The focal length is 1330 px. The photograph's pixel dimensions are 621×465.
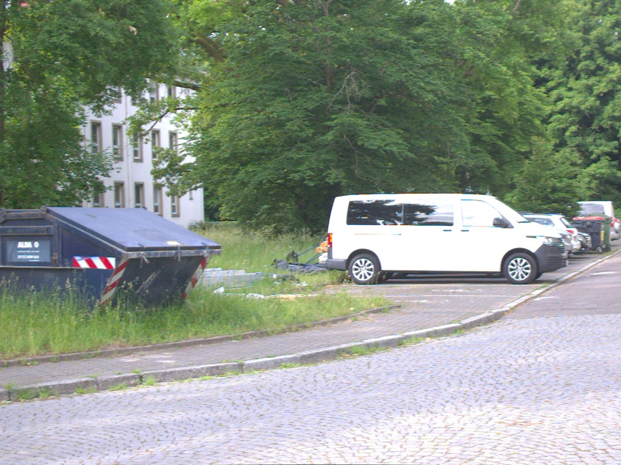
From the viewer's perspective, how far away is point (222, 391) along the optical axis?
1203 centimetres

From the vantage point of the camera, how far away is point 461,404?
10.3 metres

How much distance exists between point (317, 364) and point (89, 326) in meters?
2.83

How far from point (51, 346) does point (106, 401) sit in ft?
11.2

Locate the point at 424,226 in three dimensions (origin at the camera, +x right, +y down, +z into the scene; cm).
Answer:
(246, -14, 2872)

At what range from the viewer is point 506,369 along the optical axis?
496 inches

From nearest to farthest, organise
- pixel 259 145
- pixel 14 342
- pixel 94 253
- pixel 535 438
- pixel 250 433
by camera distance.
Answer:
pixel 535 438
pixel 250 433
pixel 14 342
pixel 94 253
pixel 259 145

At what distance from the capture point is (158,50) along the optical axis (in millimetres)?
34264

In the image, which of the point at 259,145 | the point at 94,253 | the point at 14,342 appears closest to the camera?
the point at 14,342

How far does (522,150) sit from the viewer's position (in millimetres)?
79106

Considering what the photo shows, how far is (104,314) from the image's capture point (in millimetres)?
15551

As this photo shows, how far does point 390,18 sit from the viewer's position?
5112cm

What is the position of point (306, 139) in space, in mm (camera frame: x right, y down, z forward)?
(-141, -3470, 49852)

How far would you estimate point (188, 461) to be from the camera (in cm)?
839

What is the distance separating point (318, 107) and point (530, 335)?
31391mm

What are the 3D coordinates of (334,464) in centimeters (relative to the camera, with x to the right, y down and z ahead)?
(15, 139, 798)

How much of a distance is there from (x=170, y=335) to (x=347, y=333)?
2571 millimetres

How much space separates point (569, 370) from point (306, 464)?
499 cm

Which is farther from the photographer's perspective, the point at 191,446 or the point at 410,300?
the point at 410,300

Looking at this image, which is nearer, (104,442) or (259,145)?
(104,442)

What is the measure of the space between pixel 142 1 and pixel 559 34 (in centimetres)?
2605

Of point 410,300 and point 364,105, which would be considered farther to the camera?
point 364,105

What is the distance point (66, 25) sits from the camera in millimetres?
31653
